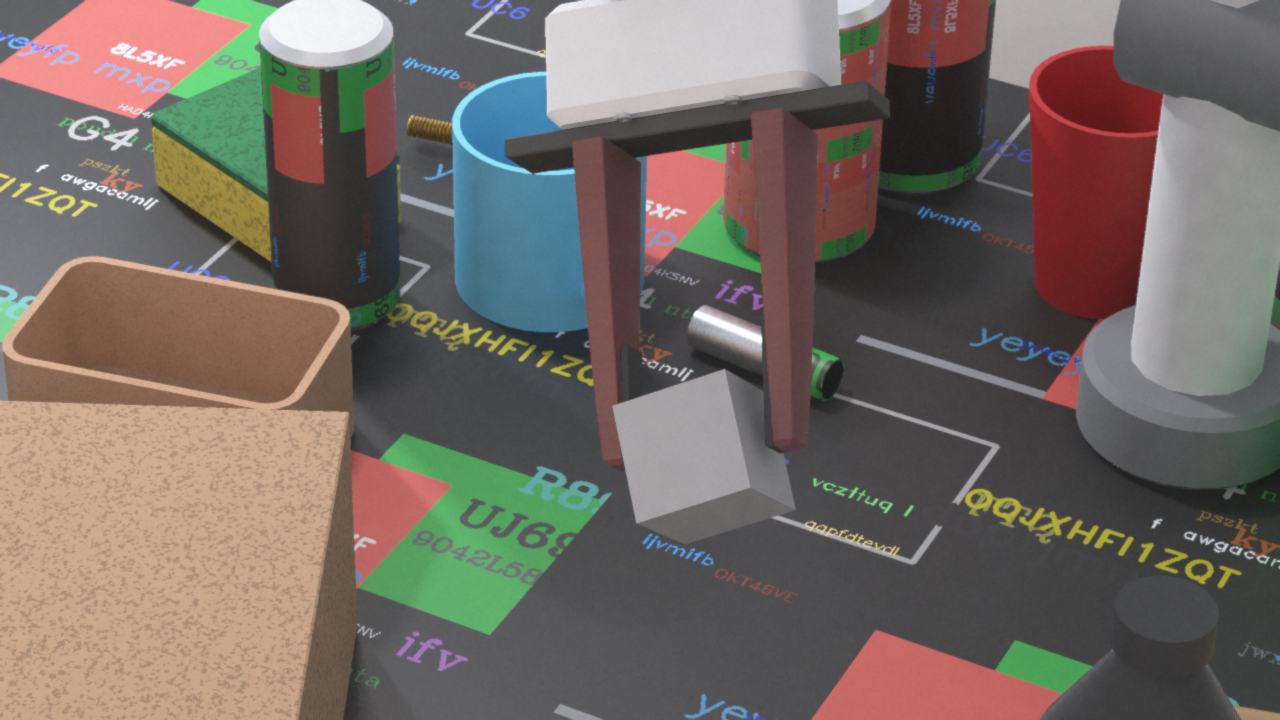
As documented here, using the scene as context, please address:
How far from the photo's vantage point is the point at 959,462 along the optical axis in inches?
52.03

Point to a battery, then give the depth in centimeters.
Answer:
(746, 348), 135.7 centimeters

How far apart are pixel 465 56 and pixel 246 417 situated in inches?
17.00

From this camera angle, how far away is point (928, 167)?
57.70 inches

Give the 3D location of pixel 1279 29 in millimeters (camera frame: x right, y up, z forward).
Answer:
(228, 118, 1194)

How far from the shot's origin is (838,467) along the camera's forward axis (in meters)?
1.317

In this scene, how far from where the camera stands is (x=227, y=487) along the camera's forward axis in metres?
1.140

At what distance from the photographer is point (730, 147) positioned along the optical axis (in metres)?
1.420

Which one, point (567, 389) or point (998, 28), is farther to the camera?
point (998, 28)

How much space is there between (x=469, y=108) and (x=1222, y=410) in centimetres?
33.5

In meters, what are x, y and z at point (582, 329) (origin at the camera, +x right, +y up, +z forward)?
(-0.024, 0.013, 1.390)

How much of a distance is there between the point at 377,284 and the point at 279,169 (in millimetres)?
67

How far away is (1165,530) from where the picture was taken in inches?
50.75

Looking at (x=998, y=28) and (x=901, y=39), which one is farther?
(x=998, y=28)

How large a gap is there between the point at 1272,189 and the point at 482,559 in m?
0.328

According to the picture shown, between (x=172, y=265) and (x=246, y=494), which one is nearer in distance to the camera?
(x=246, y=494)

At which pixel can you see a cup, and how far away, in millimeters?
[1090, 180], 1357 millimeters

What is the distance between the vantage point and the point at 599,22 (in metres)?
0.972

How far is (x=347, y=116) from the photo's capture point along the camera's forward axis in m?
1.321
